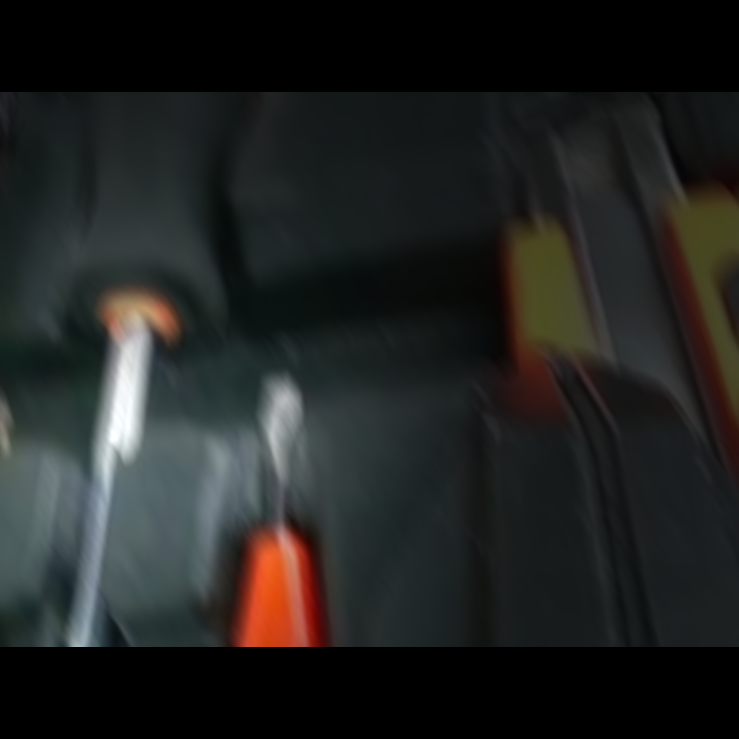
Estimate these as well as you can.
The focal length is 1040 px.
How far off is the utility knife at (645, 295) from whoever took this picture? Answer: The scene depth at the utility knife at (645, 295) is 12 centimetres.
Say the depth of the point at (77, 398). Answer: The point at (77, 398) sits 14 centimetres from the camera.
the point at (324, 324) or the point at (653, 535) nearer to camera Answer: Looking at the point at (324, 324) and the point at (653, 535), what sits nearer the lens is the point at (653, 535).
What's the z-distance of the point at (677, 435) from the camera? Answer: The point at (677, 435) appears at a camera distance of 8 centimetres.
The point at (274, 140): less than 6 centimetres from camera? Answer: No.
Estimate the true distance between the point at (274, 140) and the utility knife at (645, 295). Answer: distance from the point at (274, 140) to the utility knife at (645, 295) is roughly 5 centimetres
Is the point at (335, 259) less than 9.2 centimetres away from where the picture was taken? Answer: No.
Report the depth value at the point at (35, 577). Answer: The point at (35, 577) appears at a camera distance of 11 centimetres.
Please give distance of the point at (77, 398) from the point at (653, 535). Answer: The point at (653, 535) lies at a distance from the point at (77, 398) of about 9 centimetres.
